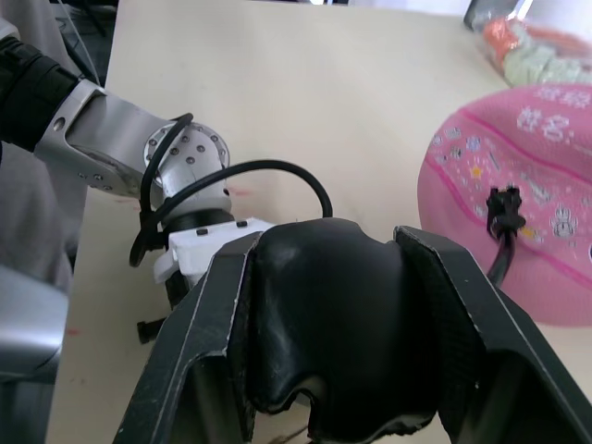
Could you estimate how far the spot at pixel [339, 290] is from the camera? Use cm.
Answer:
7.2
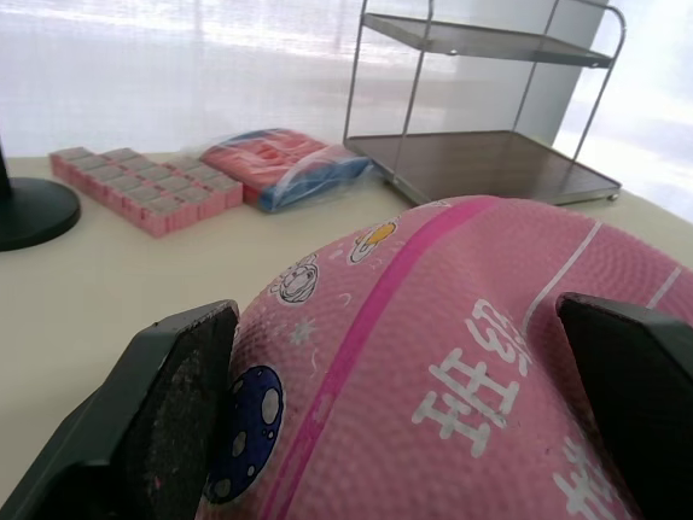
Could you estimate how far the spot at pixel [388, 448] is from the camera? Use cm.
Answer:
6.8
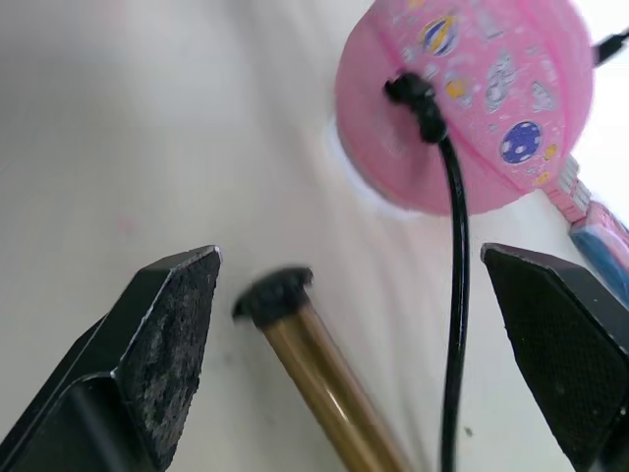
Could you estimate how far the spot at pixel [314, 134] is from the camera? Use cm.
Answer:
32.1
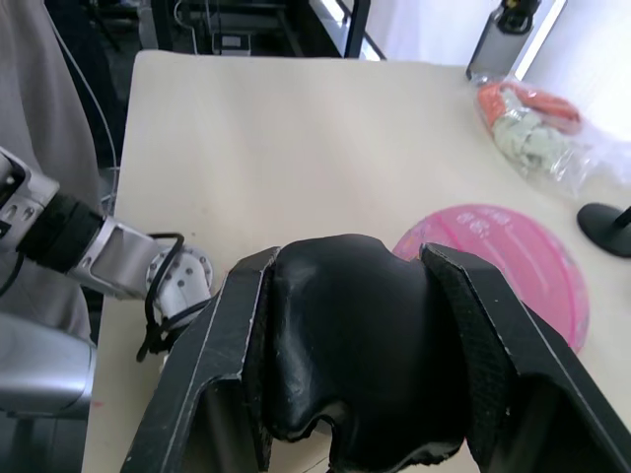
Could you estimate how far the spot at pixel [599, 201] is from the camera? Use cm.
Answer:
61.5
